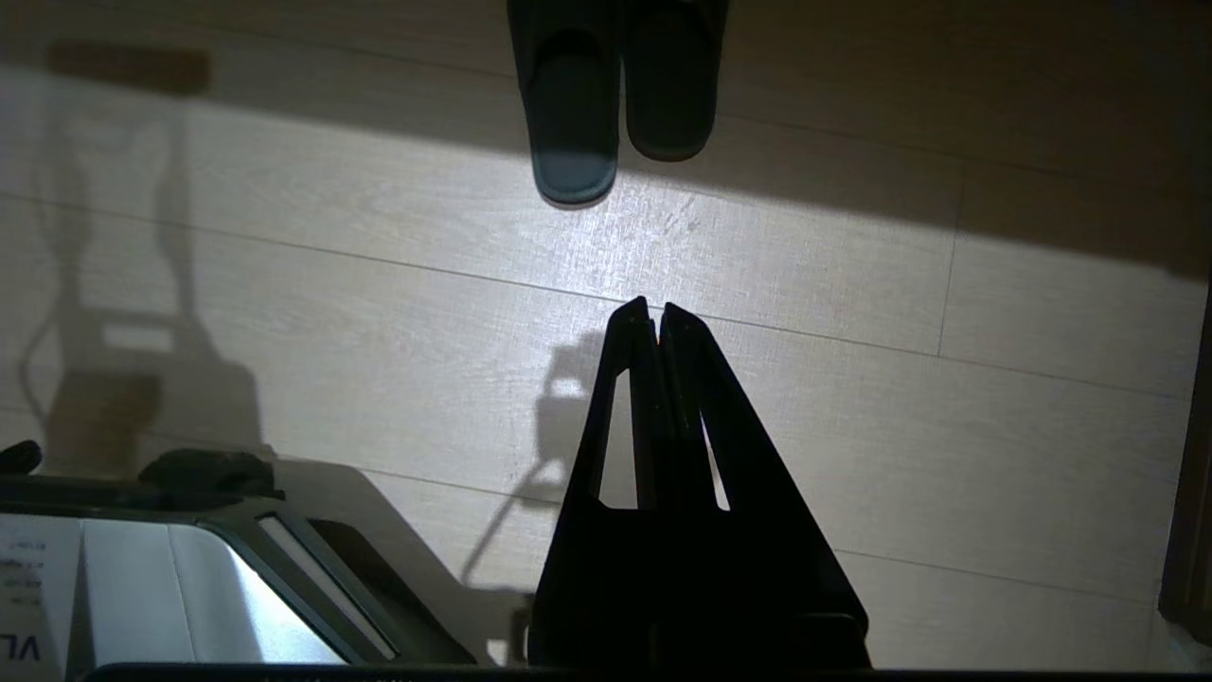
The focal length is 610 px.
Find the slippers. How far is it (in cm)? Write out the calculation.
Location: (573, 105)
Edges: (523, 103), (717, 103)
Size in pixels = 717 - 523 = 194 px
Real size ≈ 18.1 cm
Depth = focal length * real size / size in pixels = 610 * 18.1 / 194 = 56.9 cm
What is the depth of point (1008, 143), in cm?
58.9
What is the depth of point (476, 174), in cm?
58.4
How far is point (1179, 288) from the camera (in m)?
0.585
